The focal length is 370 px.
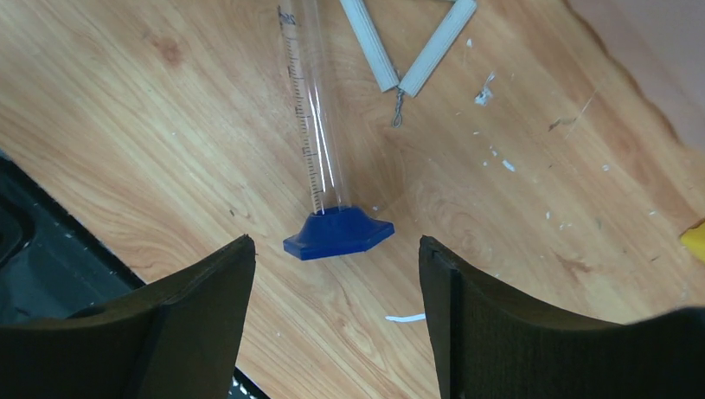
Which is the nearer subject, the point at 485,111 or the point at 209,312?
the point at 209,312

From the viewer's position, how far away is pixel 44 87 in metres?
0.208

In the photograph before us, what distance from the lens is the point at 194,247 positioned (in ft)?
0.742

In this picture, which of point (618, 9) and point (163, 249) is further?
point (163, 249)

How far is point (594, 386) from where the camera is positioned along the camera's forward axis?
0.047 meters

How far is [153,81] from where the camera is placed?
0.206 meters

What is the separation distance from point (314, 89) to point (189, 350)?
0.496 ft

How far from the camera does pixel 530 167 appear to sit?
0.686 ft

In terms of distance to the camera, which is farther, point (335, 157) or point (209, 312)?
point (335, 157)

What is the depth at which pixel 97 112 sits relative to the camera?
21.0 cm

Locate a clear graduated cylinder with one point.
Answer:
(312, 121)

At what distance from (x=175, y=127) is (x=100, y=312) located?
158 mm

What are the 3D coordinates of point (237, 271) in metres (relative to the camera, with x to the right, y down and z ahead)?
(-0.038, 0.024, 0.124)

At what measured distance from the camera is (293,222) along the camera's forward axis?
221mm

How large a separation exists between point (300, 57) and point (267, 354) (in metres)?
0.184

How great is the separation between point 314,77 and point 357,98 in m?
0.026

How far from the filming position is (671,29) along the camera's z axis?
0.187 metres

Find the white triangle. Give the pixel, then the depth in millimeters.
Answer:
[421, 43], 197 millimeters

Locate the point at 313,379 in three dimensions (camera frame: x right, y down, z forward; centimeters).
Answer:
(-2.5, 11.8, 24.4)
